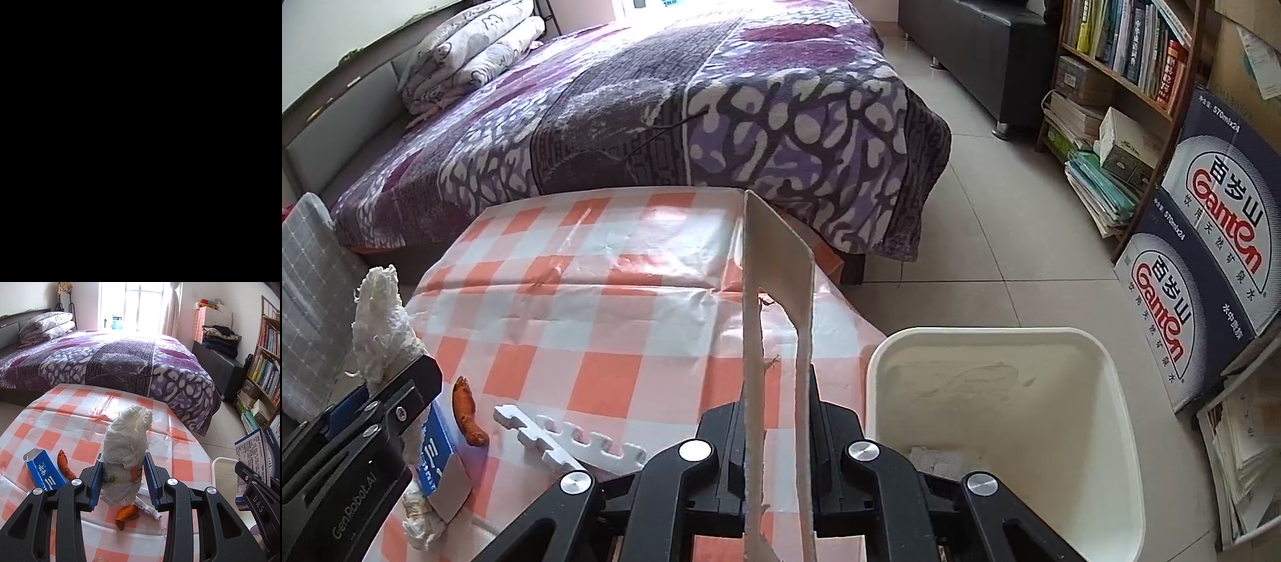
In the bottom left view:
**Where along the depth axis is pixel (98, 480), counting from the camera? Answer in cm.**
8.4cm

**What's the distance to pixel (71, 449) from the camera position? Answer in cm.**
27.3cm

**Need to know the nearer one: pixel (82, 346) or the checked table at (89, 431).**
the checked table at (89, 431)

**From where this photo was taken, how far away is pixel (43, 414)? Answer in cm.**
32.6cm

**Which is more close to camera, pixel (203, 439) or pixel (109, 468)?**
pixel (109, 468)

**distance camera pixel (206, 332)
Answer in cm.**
124.4cm

